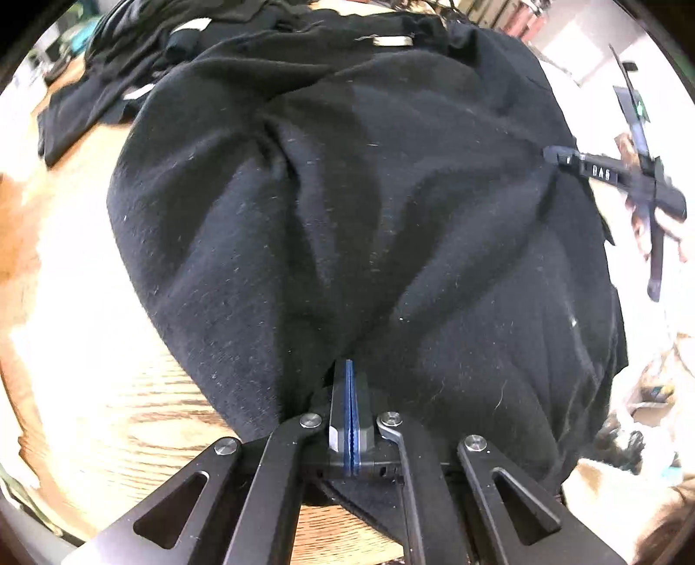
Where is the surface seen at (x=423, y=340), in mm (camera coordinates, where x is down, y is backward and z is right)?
(23, -148, 45)

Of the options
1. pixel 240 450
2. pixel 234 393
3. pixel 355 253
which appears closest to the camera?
pixel 240 450

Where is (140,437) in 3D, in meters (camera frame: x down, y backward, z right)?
(0.100, -0.134, -0.148)

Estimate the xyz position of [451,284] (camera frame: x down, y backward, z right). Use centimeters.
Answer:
(-0.9, -15.7, 6.6)

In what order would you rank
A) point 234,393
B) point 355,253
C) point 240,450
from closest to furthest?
point 240,450, point 234,393, point 355,253

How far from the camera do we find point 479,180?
0.178 metres

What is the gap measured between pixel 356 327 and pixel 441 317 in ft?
0.173

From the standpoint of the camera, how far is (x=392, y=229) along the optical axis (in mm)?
157

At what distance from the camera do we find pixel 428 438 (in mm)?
70

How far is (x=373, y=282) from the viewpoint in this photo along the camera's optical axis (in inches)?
5.82

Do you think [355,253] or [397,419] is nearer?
[397,419]

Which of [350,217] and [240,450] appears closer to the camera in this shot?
[240,450]

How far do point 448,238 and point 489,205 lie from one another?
0.174 ft

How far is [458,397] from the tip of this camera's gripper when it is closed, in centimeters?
6.8

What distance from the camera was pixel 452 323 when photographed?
15.4 cm

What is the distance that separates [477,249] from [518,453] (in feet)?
0.449

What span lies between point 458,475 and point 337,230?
5.06 inches

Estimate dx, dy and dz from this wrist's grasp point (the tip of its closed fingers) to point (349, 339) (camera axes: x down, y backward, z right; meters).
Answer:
(-0.014, -0.008, 0.003)

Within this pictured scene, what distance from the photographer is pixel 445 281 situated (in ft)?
0.513

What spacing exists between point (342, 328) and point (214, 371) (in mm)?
67

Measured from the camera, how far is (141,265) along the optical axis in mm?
109

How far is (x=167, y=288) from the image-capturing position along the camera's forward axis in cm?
11.4

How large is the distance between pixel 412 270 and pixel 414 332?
36 mm

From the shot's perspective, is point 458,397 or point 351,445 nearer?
point 351,445

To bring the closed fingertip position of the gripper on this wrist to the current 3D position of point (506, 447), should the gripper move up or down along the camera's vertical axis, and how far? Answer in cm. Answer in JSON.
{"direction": "down", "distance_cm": 5.4}

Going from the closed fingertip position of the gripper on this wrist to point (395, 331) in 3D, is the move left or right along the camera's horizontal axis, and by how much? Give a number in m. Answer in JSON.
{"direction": "right", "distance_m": 0.028}

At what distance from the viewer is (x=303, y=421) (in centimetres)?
8.0
